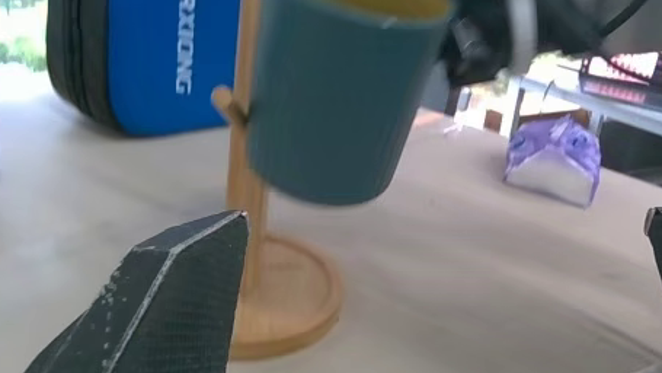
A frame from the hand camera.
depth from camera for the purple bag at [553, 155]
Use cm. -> Close to 58 cm.
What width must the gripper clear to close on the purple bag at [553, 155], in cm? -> It's about 10 cm across.
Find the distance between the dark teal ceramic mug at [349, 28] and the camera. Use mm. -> It's 206 mm away.
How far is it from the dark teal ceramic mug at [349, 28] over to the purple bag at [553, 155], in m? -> Close to 0.42 m.
